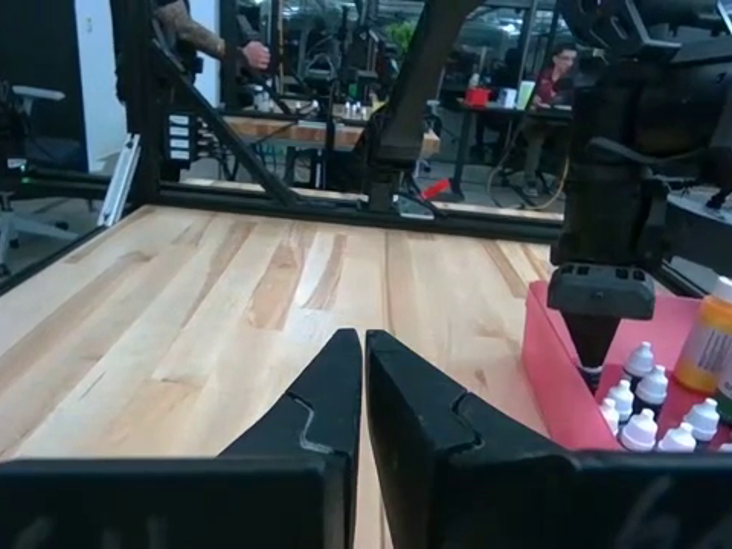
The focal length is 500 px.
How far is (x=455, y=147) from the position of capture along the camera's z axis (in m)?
3.719

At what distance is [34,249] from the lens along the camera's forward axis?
2.346 metres

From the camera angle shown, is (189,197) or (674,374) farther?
(189,197)

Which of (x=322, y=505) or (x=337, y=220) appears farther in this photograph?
(x=337, y=220)

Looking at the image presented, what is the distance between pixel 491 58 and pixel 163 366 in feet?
11.957

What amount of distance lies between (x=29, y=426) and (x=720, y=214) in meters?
0.463

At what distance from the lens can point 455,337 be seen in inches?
18.67

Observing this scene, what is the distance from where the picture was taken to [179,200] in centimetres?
75.3

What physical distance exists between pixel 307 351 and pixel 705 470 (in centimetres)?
39.5

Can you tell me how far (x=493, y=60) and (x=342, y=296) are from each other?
3.458 metres

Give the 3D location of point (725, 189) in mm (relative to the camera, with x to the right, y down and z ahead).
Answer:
(182, -43, 266)

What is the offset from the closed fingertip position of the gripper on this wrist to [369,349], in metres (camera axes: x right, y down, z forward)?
(-0.001, -0.004, -0.014)

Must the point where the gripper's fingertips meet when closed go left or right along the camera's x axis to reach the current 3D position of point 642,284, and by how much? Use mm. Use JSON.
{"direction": "right", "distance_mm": 153}

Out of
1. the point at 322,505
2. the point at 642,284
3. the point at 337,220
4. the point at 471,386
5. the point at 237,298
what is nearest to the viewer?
the point at 322,505

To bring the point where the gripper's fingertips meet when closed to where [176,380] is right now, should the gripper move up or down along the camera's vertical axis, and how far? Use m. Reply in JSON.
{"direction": "down", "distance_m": 0.062}

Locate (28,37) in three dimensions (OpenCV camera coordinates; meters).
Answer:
(-1.787, -1.257, 2.465)

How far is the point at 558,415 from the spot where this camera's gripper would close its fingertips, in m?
0.281

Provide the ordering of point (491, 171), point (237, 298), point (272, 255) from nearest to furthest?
point (237, 298) < point (272, 255) < point (491, 171)

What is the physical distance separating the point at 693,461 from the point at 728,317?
443 millimetres

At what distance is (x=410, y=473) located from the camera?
75 millimetres

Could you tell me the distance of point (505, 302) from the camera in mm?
559

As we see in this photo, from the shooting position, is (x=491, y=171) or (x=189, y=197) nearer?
(x=189, y=197)

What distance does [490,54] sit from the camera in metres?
3.496

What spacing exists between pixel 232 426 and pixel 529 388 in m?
0.237

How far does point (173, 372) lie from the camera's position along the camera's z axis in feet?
1.219

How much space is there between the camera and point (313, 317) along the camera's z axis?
1.563ft

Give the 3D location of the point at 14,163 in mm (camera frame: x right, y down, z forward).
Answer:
(-599, -189, 793)
